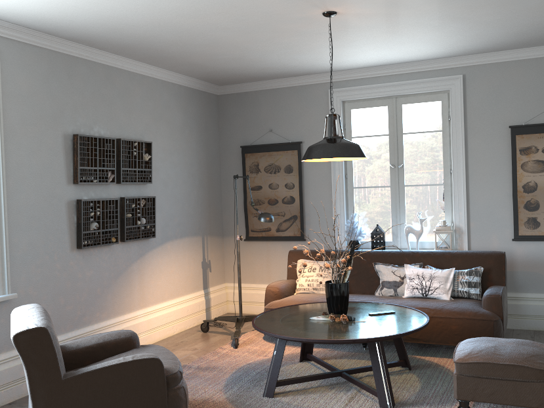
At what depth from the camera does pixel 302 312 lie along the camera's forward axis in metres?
4.57

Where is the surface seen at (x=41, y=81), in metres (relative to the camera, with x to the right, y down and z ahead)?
(-1.81, -0.97, 4.62)

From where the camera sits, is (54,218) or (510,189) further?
(510,189)

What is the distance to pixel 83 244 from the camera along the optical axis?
4.90 metres

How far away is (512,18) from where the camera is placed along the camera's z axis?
179 inches

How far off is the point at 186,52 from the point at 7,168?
6.22ft

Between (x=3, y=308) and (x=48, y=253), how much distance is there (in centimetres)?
56

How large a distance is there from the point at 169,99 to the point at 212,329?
2.49m

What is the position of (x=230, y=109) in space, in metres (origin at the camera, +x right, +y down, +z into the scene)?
(-0.50, -1.14, 7.03)

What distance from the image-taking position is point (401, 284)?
5339mm

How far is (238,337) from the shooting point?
541cm

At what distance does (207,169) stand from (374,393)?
369 centimetres

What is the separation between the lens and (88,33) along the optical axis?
4602mm

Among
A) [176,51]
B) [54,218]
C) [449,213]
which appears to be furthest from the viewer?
[449,213]

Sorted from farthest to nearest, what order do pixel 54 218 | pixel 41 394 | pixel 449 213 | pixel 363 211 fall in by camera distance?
pixel 363 211 > pixel 449 213 > pixel 54 218 > pixel 41 394

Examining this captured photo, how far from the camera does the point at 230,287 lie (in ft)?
23.2

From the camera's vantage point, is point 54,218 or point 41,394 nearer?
point 41,394

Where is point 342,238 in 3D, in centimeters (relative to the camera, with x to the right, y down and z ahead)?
(78, 38, 647)

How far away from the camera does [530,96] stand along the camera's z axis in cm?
562

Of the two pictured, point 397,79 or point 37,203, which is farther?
point 397,79

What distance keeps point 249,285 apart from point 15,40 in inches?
149

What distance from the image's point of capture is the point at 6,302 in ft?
14.0

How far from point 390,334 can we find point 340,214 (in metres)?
2.80
